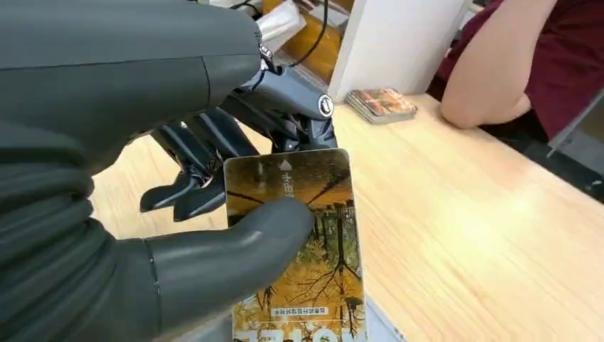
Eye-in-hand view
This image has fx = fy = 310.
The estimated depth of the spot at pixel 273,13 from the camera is 16 in.
